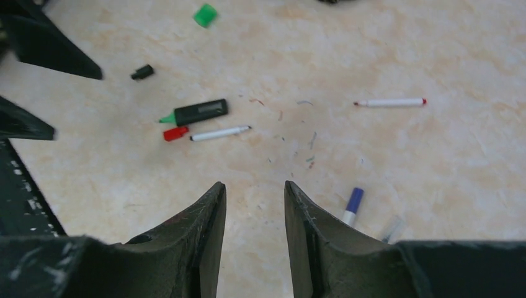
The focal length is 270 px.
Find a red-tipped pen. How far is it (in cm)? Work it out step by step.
Location: (389, 102)
Edges: (353, 104), (427, 102)
Size in the image = √((427 - 353)² + (104 - 102)²) = 74 px
Real size ≈ 9.1 cm
Distance from the camera = focal length × real size / size in the image = 270 × 9.1 / 74 = 33.2 cm
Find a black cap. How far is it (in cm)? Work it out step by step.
Location: (142, 72)
Edges: (132, 78), (152, 67)
Size in the image = √((152 - 132)² + (78 - 67)²) = 23 px
Real size ≈ 3.5 cm
Distance from the camera = focal length × real size / size in the image = 270 × 3.5 / 23 = 41.1 cm
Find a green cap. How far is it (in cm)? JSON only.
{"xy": [205, 15], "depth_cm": 41.2}
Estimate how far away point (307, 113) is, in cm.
36.1
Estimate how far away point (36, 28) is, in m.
0.231
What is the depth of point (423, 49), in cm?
36.2
